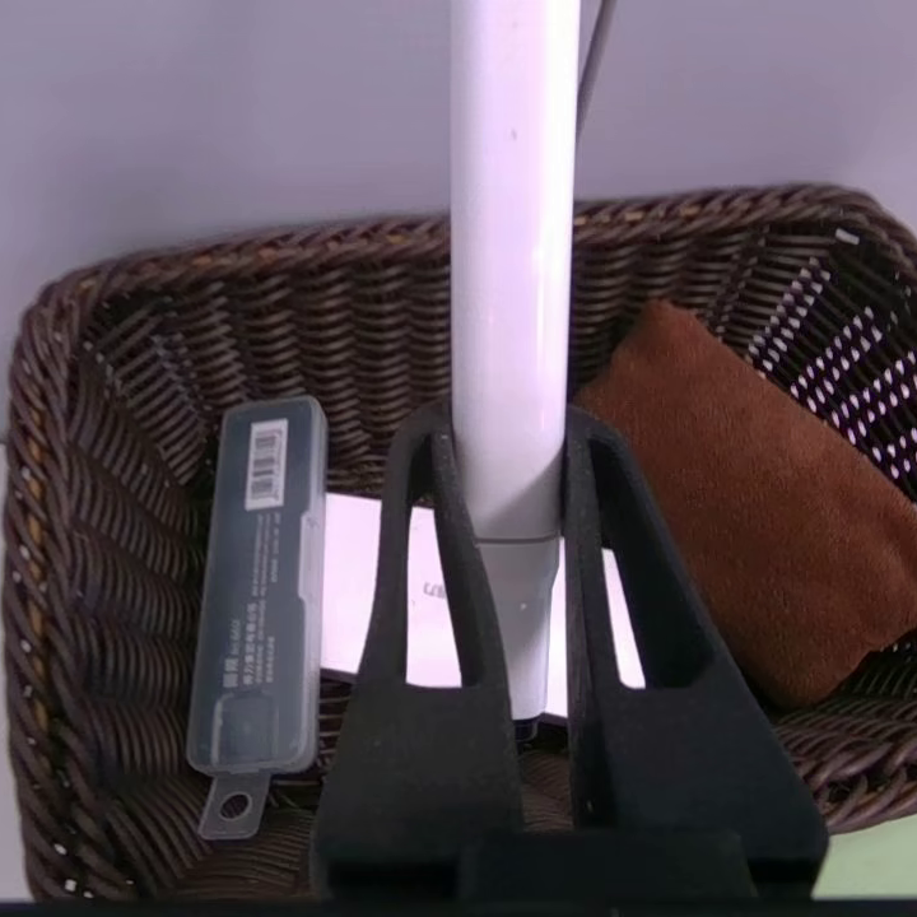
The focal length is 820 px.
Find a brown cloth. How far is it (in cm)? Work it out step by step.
Pixel: (762, 508)
Opposite edges: (640, 314), (874, 652)
Apparent size = sqrt((874 - 640)^2 + (652 - 314)^2) = 411 px
Real size: about 13.1 cm
Depth = focal length * real size / apparent size = 820 * 13.1 / 411 = 26.1 cm
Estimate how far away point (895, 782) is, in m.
0.196
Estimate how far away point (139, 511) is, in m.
0.256
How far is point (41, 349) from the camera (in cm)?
23.0
